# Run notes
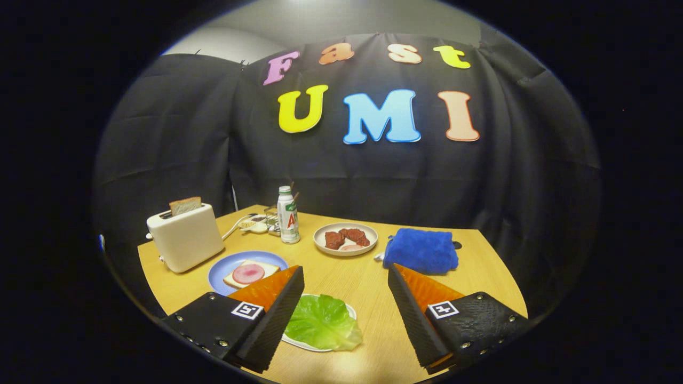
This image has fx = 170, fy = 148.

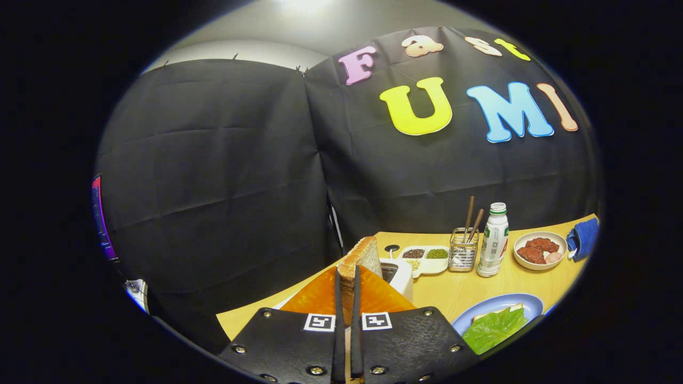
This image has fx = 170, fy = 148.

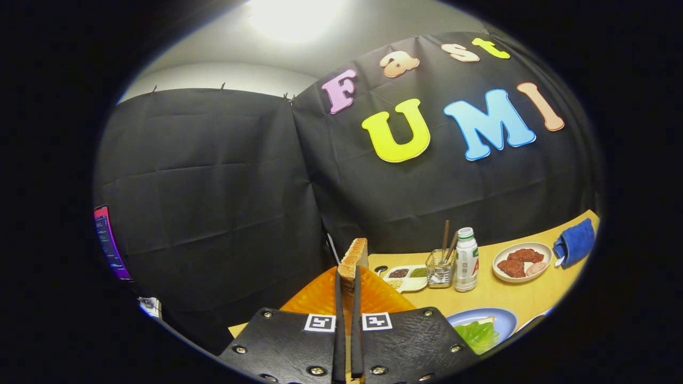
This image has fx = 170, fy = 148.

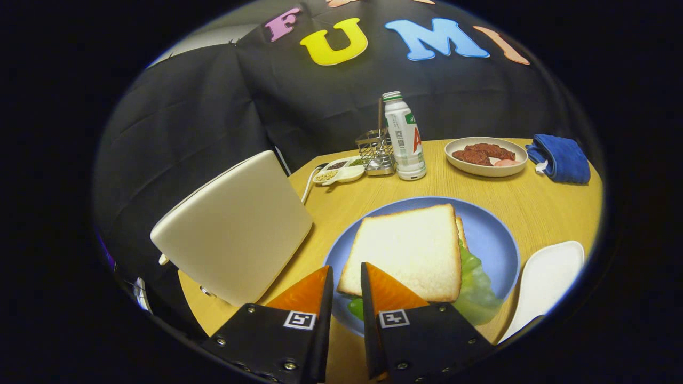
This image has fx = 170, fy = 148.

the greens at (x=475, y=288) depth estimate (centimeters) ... 10.0
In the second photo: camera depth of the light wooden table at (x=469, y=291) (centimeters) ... 26.5
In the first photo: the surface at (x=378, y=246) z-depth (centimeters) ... 54.2
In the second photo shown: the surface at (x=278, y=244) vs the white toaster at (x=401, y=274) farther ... surface at (x=278, y=244)
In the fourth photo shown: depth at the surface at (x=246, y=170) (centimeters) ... 19.2
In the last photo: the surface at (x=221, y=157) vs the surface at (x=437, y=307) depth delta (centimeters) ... 64.0
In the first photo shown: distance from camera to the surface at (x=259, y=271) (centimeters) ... 34.6
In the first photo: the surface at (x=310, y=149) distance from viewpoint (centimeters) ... 85.2
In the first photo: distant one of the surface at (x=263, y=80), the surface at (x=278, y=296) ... surface at (x=263, y=80)
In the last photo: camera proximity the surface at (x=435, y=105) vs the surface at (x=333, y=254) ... surface at (x=333, y=254)
